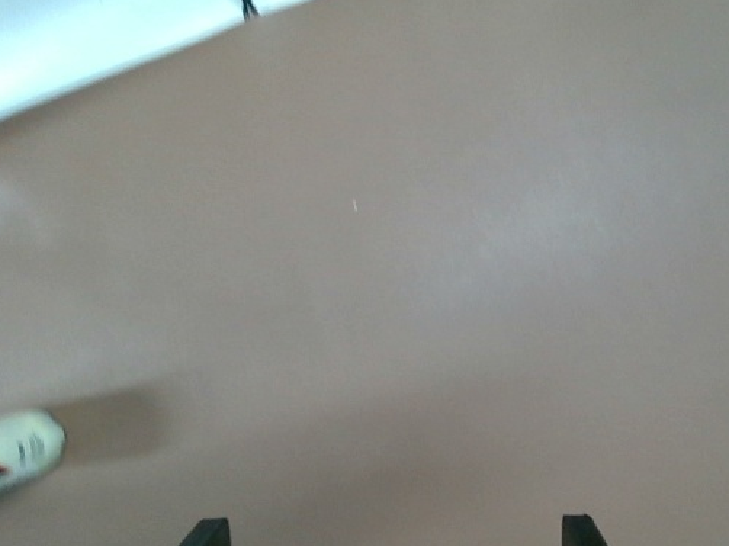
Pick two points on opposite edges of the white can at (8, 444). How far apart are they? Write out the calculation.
Physical size ≈ 7.1 cm
Opposite edges: (0, 416), (20, 482)
Size in pixels = √((20 - 0)² + (482 - 416)²) = 69 px
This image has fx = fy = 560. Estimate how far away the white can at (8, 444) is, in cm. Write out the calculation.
Depth = focal length · physical size / size in pixels = 560 · 7.1 / 69 = 57.6 cm
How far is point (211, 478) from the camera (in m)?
0.65
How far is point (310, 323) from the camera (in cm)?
63.5
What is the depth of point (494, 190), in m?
0.62
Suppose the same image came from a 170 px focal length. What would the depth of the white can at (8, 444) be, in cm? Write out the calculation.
Depth = focal length · physical size / size in pixels = 170 · 7.1 / 69 = 17.5 cm
